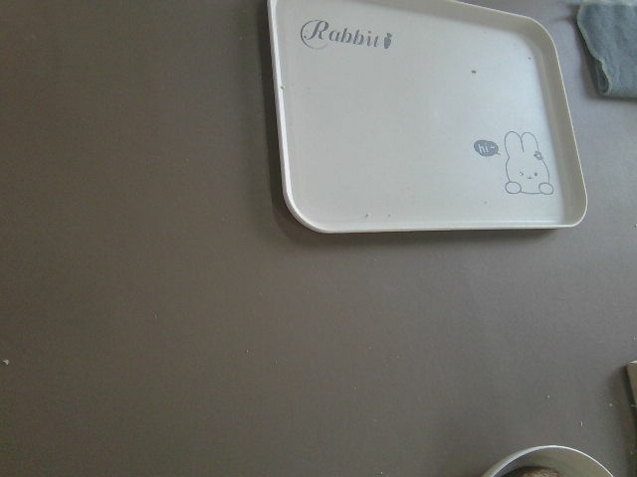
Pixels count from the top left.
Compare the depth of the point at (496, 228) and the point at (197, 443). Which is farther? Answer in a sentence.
Between the point at (197, 443) and the point at (496, 228), the one that lies farther from the camera is the point at (496, 228).
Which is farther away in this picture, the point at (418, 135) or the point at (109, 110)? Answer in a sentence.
Between the point at (418, 135) and the point at (109, 110), the object deeper in the scene is the point at (418, 135).
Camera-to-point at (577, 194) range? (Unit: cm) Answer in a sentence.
Measured from the camera, the point at (577, 194) is 45 centimeters away.
